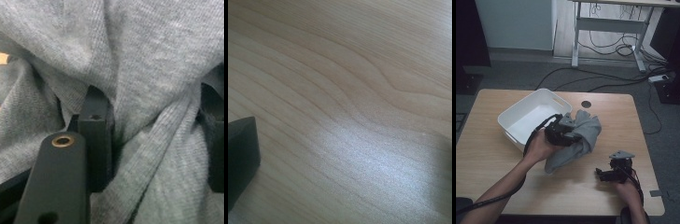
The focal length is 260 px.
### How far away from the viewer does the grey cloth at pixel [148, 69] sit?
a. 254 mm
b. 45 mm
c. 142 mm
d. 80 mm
d

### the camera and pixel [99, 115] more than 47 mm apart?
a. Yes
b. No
a

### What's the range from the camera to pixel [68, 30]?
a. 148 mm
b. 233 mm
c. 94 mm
c

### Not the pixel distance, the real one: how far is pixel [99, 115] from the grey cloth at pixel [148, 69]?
20 mm

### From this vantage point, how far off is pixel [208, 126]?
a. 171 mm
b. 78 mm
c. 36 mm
b

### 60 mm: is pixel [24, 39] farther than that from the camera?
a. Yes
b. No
a

